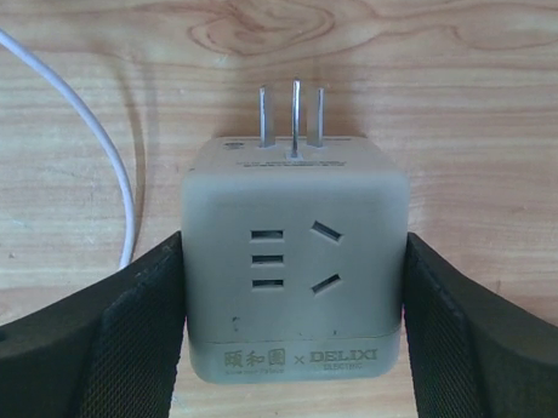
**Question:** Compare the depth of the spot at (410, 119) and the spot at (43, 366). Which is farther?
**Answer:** the spot at (410, 119)

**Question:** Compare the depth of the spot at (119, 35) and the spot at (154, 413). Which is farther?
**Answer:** the spot at (119, 35)

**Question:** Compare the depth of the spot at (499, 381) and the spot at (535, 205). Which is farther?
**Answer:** the spot at (535, 205)

